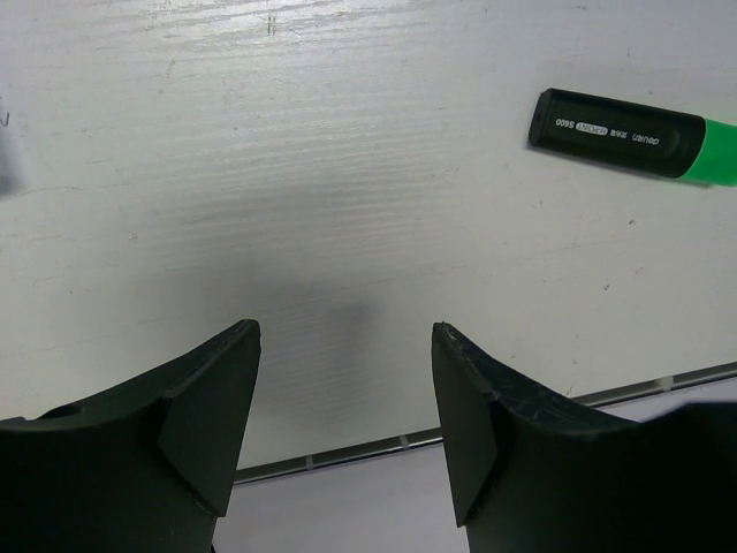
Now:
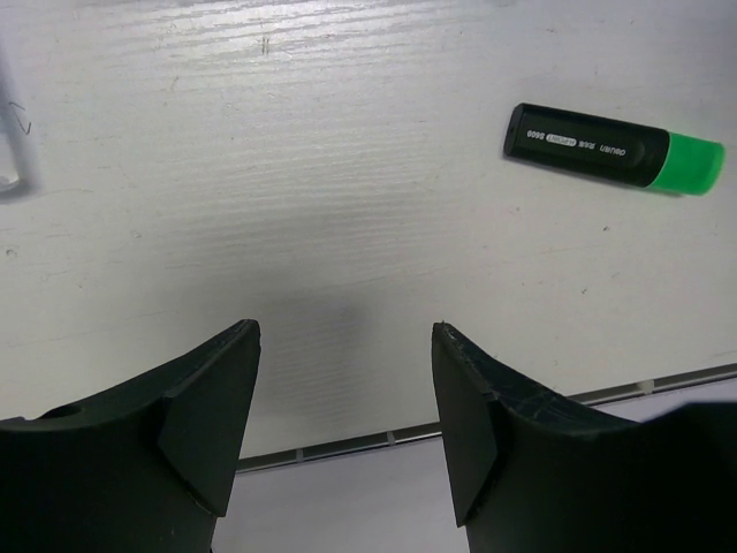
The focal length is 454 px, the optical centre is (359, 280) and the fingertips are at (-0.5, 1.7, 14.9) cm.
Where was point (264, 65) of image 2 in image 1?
[270, 46]
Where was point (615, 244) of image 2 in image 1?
[641, 238]
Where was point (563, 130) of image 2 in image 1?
[594, 118]
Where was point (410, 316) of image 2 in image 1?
[424, 317]
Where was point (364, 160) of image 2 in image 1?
[379, 152]
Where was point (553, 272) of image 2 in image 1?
[575, 268]
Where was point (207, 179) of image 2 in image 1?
[209, 173]
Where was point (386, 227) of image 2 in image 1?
[401, 223]
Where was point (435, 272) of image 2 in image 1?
[452, 271]
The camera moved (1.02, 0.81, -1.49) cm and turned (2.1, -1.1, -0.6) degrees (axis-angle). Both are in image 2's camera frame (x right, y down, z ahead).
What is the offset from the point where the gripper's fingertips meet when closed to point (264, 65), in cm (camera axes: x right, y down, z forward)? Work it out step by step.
Same point in image 1: (270, 46)
Lens distortion: small
With the camera's turn undone = (270, 46) rotated by (-2.1, 1.1, 0.6) degrees = (283, 67)
Shift in x = 283 - 264 = 19 px
Pixels from centre = 283 - 359 = -76 px
Depth = (focal length × move right - pixels from centre × move ahead) / shift = (454 × 1.02 - (-76) × (-1.49)) / 19 = (463.08 - 113.24) / 19 = 349.84 / 19 = 18.4 cm
Right of the camera = (x - centre x) × depth / focal length = (264 - 359) × 18.4 / 454 = -3.9 cm
Down from the camera = (y - centre y) × depth / focal length = (65 - 280) × 18.4 / 454 = -8.7 cm
Offset = (right, down, depth) - fingertips = (-3.9, -8.7, 18.4) - (-0.5, 1.7, 14.9) = (-3.4, -10.4, 3.5) cm
Between the fingers? no
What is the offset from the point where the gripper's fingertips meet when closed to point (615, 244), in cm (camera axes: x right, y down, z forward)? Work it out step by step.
Same point in image 1: (641, 238)
Lens distortion: small
With the camera's turn undone = (641, 238) rotated by (-2.1, 1.1, 0.6) degrees = (653, 257)
Shift in x = 653 - 615 = 38 px
Pixels from centre = 653 - 359 = 294 px
Depth = (focal length × move right - pixels from centre × move ahead) / shift = (454 × 1.02 - 294 × (-1.49)) / 38 = (463.08 - (-438.06)) / 38 = 901.14 / 38 = 23.7 cm
Right of the camera = (x - centre x) × depth / focal length = (615 - 359) × 23.7 / 454 = 13.4 cm
Down from the camera = (y - centre y) × depth / focal length = (244 - 280) × 23.7 / 454 = -1.9 cm
Offset = (right, down, depth) - fingertips = (13.4, -1.9, 23.7) - (-0.5, 1.7, 14.9) = (13.9, -3.6, 8.8) cm
Between the fingers? no
